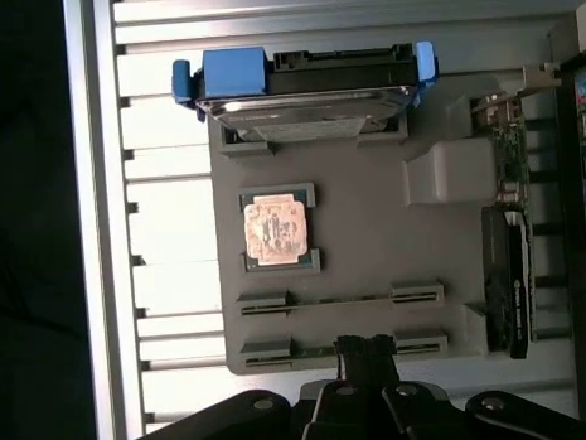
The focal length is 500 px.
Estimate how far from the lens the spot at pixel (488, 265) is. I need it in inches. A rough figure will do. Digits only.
13
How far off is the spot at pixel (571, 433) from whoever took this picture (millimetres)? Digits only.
87
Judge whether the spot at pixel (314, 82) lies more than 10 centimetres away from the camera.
yes
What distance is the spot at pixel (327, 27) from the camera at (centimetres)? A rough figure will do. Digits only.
37
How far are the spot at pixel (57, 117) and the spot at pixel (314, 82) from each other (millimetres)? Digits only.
1132
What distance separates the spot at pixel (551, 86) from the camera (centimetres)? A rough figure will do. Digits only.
24
